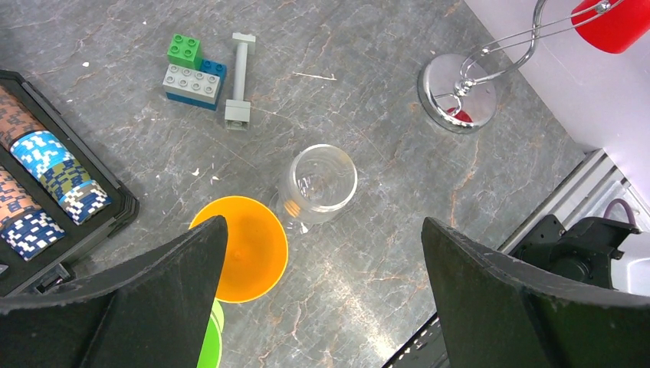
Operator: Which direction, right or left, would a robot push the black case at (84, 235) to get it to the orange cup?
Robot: right
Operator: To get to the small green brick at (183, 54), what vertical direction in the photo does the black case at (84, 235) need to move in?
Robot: up
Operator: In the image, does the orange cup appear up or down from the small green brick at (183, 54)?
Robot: down
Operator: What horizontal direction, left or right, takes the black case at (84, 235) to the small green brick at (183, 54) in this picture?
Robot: right
